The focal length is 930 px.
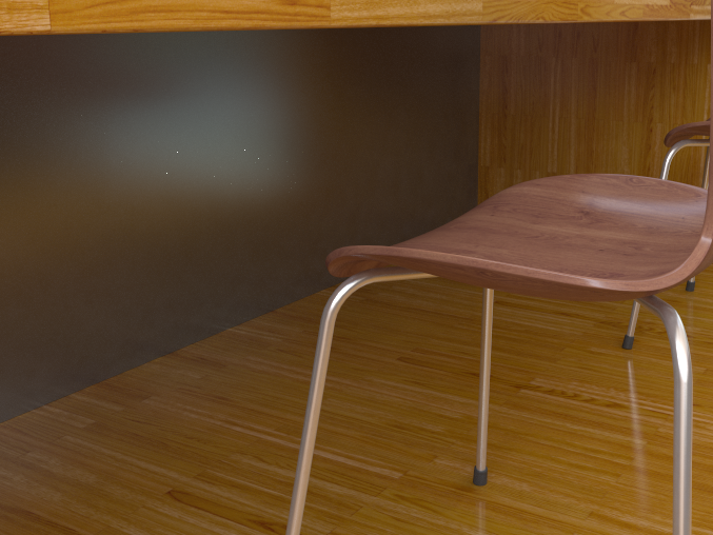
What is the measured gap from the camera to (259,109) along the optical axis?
5.69 feet

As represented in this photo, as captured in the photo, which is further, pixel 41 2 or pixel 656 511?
pixel 656 511

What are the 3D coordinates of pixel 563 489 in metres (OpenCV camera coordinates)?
(0.25, 0.27, 1.14)

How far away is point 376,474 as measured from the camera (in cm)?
119

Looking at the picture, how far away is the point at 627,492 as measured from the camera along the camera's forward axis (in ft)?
3.71

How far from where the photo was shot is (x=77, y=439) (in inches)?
51.6

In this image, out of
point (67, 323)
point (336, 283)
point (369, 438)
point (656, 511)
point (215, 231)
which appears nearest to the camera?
point (656, 511)

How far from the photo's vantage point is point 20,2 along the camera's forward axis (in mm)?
467

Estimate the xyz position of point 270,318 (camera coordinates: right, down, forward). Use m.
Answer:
(-0.16, 0.10, 1.80)

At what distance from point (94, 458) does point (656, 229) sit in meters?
0.79

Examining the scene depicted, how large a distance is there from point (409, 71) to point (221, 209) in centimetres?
68

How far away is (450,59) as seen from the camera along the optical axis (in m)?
2.30

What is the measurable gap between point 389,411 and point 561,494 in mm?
326

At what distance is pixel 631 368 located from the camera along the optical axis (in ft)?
4.99

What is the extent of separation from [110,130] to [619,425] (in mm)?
880

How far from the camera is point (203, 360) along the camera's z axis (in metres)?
1.59

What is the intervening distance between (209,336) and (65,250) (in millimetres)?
367

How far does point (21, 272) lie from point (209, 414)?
0.34 metres

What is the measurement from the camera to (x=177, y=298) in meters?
1.63

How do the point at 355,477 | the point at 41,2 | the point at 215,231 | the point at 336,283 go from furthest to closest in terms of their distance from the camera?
the point at 336,283 > the point at 215,231 > the point at 355,477 > the point at 41,2

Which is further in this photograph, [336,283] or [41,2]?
[336,283]

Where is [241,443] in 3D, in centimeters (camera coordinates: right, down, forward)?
(-15, 24, 129)

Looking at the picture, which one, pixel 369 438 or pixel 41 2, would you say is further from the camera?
pixel 369 438
